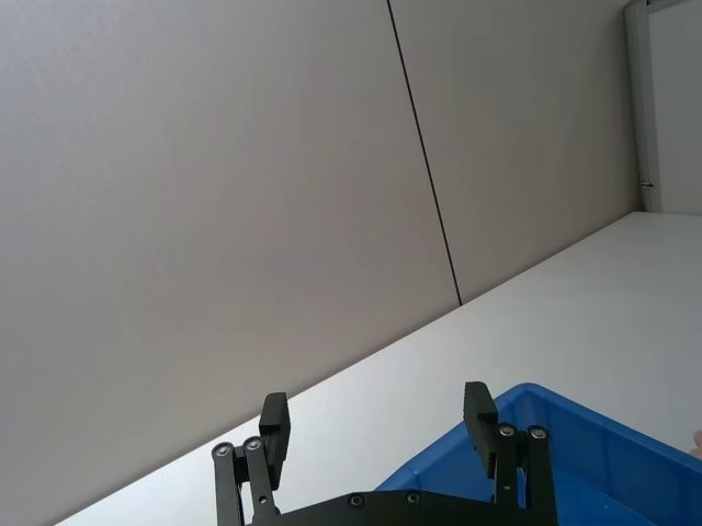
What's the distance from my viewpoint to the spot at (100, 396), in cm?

Roughly 43.9 cm.

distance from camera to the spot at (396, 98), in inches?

Looks like 21.6 in.

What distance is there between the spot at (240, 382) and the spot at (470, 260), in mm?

roughly 363 mm

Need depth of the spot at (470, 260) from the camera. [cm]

The spot at (470, 260) sits about 64.2 cm away.

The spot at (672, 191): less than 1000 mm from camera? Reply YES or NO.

YES

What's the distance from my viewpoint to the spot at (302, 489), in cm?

I'd say 39.3 cm.

